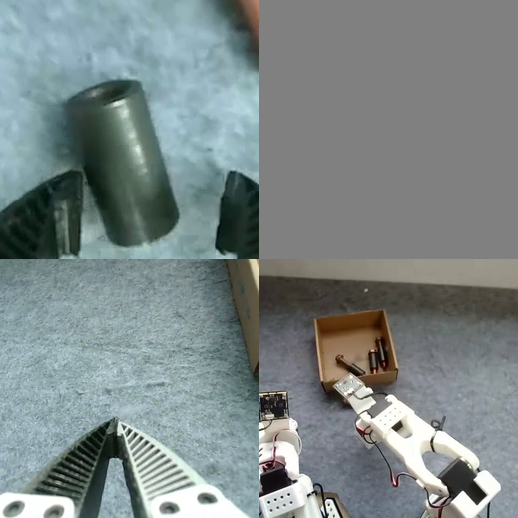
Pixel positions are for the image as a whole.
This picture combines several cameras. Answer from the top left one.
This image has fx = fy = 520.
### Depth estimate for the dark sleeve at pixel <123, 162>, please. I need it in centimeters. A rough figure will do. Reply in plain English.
The dark sleeve at pixel <123, 162> is at a depth of 11 centimeters.

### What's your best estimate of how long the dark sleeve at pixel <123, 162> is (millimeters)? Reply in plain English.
In the real world, the longest dimension of the dark sleeve at pixel <123, 162> is about 36 millimeters.

